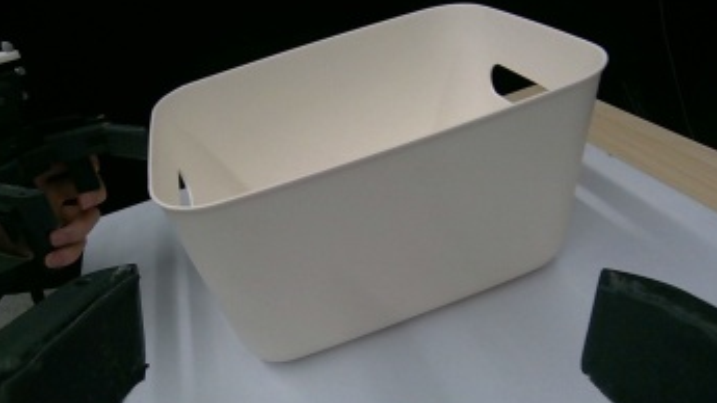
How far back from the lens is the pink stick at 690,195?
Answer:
I don't see any pink stick in this image.
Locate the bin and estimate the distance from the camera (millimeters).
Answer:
377,183, 226 mm
